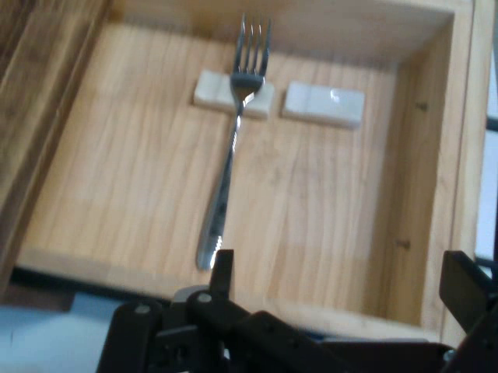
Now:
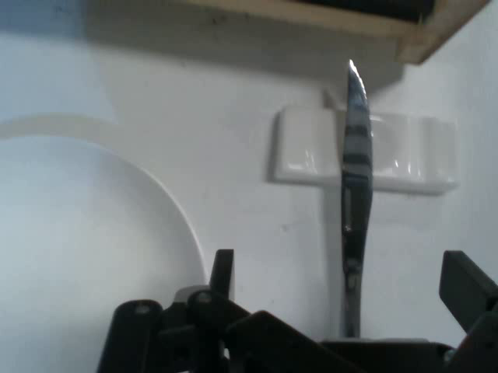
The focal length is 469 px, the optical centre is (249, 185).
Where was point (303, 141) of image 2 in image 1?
out of view
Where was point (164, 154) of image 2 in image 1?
out of view
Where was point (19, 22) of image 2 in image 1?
hidden
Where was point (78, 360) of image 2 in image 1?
out of view
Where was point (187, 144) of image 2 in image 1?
out of view
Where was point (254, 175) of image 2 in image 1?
out of view
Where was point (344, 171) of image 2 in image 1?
out of view
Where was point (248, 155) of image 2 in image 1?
out of view
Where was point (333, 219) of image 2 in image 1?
out of view
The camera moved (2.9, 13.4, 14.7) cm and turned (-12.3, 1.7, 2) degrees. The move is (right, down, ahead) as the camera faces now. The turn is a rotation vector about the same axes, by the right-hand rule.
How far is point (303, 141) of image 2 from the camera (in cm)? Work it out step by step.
Same point in image 1: out of view, so can't triangulate
Depth ≈ 26.1 cm
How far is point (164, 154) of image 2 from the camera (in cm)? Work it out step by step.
Same point in image 1: out of view, so can't triangulate
Depth ≈ 27.4 cm
